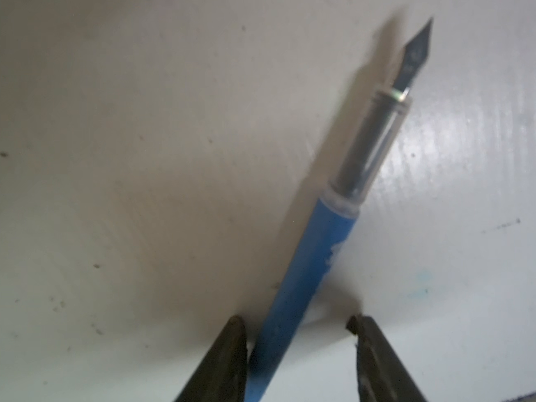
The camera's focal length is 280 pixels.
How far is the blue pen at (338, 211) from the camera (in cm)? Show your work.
Actual size ~ 1.2 cm
Endpoints: (317, 201), (355, 220)
Size in the image = sqrt((355 - 317)**2 + (220 - 201)**2) = 42 px
Depth = focal length * actual size / size in the image = 280 * 1.2 / 42 = 8.0 cm
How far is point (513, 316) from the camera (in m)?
0.104
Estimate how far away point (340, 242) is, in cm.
7.9
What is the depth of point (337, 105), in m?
0.071
